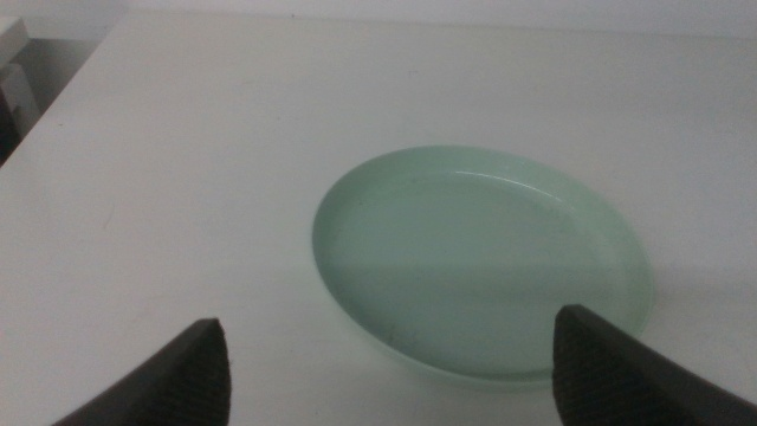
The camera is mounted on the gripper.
Operator: Relative to where the hand is now, is the mint green bowl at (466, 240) left or right? Tell me briefly.
Robot: Right.
Operator: Along the approach direction, how far must the gripper still advance to reach the mint green bowl? Tell me briefly.
Robot: Approximately 18.8 cm.
